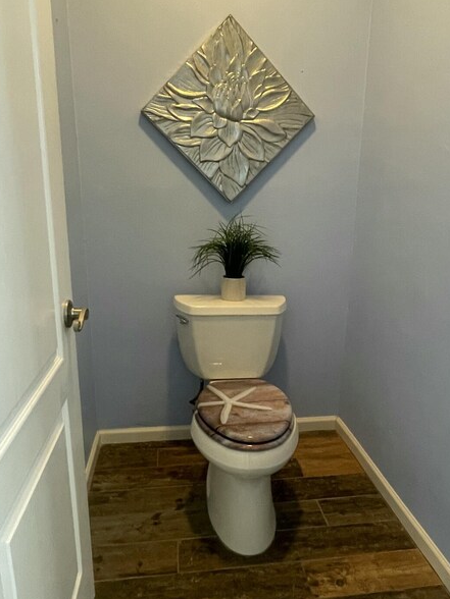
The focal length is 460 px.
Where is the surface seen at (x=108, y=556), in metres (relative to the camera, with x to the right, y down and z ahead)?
(-0.39, 0.87, 1.54)

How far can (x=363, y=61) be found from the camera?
1928 mm

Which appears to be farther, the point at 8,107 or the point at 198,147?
the point at 198,147

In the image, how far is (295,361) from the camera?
7.24 ft

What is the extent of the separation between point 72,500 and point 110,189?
48.5 inches

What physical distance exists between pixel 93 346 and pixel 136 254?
17.9 inches

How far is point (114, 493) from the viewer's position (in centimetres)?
187

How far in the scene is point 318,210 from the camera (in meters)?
2.05

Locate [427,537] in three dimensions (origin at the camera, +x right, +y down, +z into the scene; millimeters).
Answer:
(688, 811, 1529)

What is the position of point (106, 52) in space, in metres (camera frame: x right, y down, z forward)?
(-0.44, -0.93, 1.80)

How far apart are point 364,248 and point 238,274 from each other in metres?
0.56

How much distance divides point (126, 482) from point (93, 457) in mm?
191

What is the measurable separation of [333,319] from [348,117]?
2.92ft

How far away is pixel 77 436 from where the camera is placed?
1189mm

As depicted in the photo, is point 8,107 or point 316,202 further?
point 316,202

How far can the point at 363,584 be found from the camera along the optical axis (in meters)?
1.43

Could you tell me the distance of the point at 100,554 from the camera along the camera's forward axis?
1.55 m

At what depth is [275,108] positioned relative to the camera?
6.26 feet

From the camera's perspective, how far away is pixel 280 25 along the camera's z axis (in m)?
1.86

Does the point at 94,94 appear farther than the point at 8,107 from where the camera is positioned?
Yes

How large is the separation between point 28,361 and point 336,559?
49.9 inches
